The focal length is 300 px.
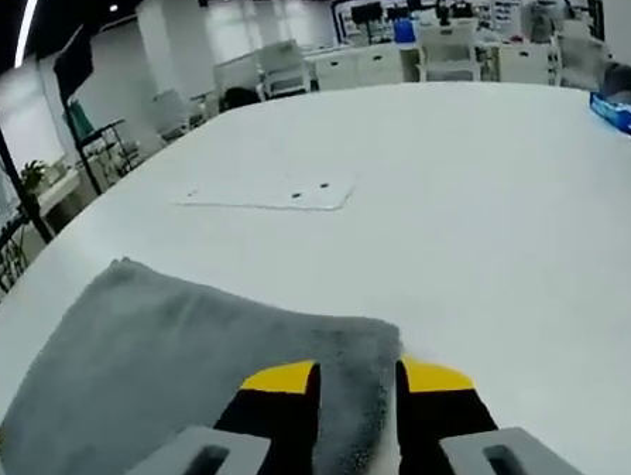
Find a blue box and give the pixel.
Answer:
(614,112)

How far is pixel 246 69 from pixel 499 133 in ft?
9.027

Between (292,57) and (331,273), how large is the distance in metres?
2.777

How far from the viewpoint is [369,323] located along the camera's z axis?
6.66 inches

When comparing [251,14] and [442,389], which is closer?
[442,389]

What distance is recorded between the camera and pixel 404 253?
219mm

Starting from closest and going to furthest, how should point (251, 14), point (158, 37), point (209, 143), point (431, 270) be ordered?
point (431, 270) < point (209, 143) < point (158, 37) < point (251, 14)

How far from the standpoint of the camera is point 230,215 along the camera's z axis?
0.342m

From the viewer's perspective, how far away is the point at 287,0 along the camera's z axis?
16.467 feet

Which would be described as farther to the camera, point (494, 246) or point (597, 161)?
point (597, 161)

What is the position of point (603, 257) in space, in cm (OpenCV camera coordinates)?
(21.4, 1.8, 14.6)

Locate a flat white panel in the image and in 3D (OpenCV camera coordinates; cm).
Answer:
[266, 194], at (-6.0, -5.2, 35.9)

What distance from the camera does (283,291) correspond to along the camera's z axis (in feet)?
0.728

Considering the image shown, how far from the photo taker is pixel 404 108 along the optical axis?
51.8cm

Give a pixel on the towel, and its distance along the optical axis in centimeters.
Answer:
[164,366], 18.9 centimeters

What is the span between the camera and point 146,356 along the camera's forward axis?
20.0cm

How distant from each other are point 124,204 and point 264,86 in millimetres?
2393

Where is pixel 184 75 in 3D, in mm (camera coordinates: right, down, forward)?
(-1907, -2224, 3470)

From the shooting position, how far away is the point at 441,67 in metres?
1.946

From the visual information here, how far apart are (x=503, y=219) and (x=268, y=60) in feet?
9.489
